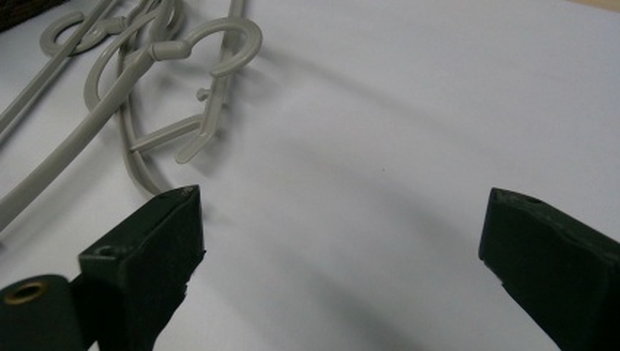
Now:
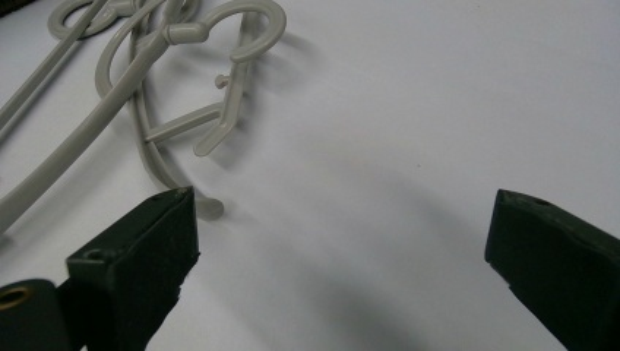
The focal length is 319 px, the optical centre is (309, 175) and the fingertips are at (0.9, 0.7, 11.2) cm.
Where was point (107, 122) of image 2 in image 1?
[96, 132]
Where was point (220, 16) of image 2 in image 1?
[201, 34]
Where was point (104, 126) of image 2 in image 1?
[92, 136]
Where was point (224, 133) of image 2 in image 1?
[204, 142]
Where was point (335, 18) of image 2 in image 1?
[310, 33]
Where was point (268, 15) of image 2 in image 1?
[245, 33]
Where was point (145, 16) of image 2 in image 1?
[133, 34]
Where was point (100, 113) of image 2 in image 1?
[88, 124]
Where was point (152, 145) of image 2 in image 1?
[137, 154]
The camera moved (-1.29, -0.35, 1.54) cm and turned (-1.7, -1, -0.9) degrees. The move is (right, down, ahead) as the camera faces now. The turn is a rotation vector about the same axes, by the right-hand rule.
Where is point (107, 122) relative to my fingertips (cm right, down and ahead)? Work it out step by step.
In image 1: (96, 132)
Lens distortion: small
With the camera's turn undone = (96, 132) rotated by (1.7, 1, 0.9) degrees = (104, 120)
Shift in x = 104 - 107 = -3 px, too small to triangulate
Depth ≈ 19.0 cm
Right of the camera = (x - centre x) · depth / focal length = (107 - 309) · 19.0 / 319 = -12.0 cm
Down from the camera = (y - centre y) · depth / focal length = (122 - 175) · 19.0 / 319 = -3.2 cm
From the fingertips = (right, down, depth) - fingertips = (-12.0, -3.2, 19.0) - (0.9, 0.7, 11.2) = (-12.9, -3.9, 7.8) cm
If I closed now, would that point be between the fingertips? no
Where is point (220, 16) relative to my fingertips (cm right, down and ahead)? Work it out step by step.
In image 1: (201, 34)
Lens distortion: small
With the camera's turn undone = (201, 34) rotated by (1.7, 1, 0.9) degrees = (208, 22)
Shift in x = 208 - 220 = -12 px
Pixels from centre = 208 - 309 = -101 px
Depth = (focal length · move right - pixels from centre · move ahead) / shift = (319 · (-1.29) - (-101) · 1.54) / (-12) = (-411.51 - (-155.54)) / (-12) = -255.97 / (-12) = 21.3 cm
Right of the camera = (x - centre x) · depth / focal length = (220 - 309) · 21.3 / 319 = -5.9 cm
Down from the camera = (y - centre y) · depth / focal length = (16 - 175) · 21.3 / 319 = -10.6 cm
From the fingertips = (right, down, depth) - fingertips = (-5.9, -10.6, 21.3) - (0.9, 0.7, 11.2) = (-6.8, -11.3, 10.1) cm
If I closed now, would that point be between the fingertips? no
